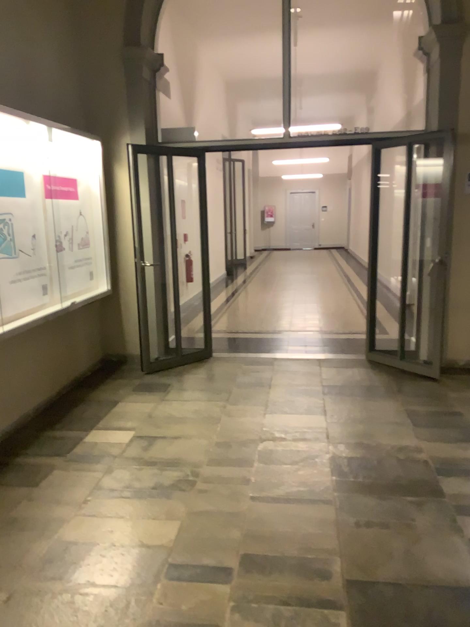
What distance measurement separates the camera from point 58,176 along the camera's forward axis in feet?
13.3

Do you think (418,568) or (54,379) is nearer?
(418,568)

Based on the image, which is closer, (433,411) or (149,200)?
(433,411)

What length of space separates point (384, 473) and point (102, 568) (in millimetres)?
1630

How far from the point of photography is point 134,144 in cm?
460

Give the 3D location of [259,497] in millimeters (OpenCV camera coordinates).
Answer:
(138, 1028, 2764)

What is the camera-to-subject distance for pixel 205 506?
2.69m

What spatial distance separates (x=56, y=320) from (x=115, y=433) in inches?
41.8

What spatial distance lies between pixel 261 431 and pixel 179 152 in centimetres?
275

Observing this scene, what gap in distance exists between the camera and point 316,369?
16.1 feet

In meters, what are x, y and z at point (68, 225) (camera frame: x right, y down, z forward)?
(-1.36, -0.67, 4.20)

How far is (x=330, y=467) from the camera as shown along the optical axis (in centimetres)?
305

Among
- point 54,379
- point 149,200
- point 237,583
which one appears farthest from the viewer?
point 149,200

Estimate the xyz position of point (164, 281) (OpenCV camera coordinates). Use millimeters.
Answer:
(-681, -242, 4984)

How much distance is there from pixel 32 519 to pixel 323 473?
5.27ft

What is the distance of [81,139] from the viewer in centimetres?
426

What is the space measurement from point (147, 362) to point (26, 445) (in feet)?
5.33

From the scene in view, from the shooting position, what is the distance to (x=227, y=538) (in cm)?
242

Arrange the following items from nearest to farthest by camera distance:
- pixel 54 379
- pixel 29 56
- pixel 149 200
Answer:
1. pixel 29 56
2. pixel 54 379
3. pixel 149 200

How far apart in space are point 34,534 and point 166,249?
301 centimetres

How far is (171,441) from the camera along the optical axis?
347 cm

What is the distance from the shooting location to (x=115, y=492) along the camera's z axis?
9.39 ft

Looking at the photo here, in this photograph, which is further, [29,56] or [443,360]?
[443,360]
